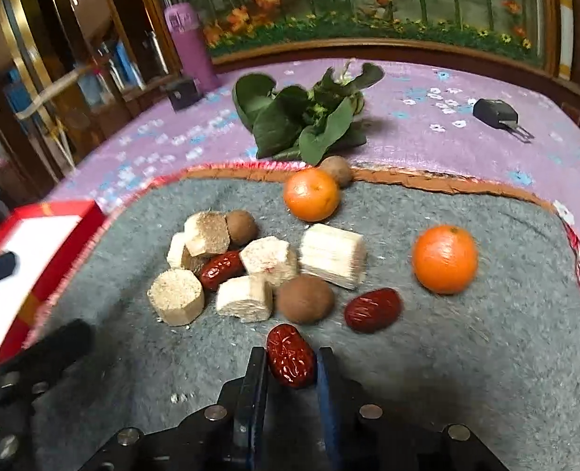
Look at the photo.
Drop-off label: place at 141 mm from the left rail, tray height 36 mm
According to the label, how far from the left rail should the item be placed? It should be placed 141 mm from the left rail.
Estimate the camera's range to the red date located at (291, 361). A rough figure will do. Spell it out. One hundred four millimetres.
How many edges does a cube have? A cube has 12 edges.
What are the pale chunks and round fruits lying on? A grey mat
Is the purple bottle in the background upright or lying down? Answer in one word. Upright
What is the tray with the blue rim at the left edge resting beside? Its rim is red, not blue; it's beside the grey mat.
